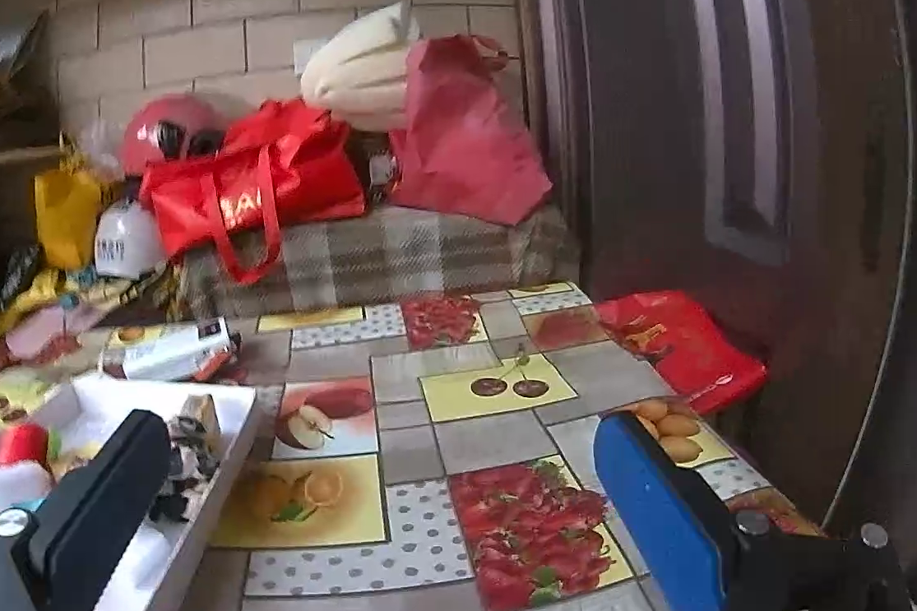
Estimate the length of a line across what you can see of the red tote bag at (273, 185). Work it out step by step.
True size ≈ 38.0 cm
Endpoints: (164, 244), (344, 147)
Size in the image = √((344 − 164)² + (244 − 147)²) = 204 px
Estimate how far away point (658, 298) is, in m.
0.85
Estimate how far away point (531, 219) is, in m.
0.84
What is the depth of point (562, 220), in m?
0.86
